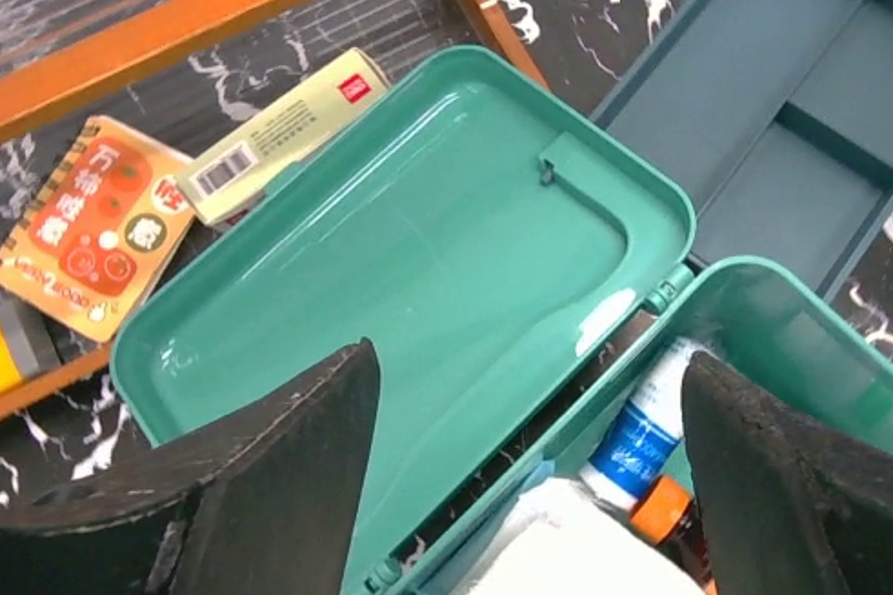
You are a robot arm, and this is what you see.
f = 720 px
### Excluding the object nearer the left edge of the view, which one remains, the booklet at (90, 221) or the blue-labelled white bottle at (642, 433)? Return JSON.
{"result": "the blue-labelled white bottle"}

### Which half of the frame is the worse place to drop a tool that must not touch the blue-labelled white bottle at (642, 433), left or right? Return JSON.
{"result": "right"}

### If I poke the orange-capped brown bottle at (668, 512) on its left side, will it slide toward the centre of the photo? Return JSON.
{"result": "no"}

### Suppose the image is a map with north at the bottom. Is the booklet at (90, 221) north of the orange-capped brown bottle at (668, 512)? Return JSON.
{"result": "no"}

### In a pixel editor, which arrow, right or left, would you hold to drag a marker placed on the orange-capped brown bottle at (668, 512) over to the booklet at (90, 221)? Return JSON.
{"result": "left"}

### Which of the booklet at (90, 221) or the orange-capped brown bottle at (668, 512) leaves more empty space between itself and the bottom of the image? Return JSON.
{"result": "the booklet"}

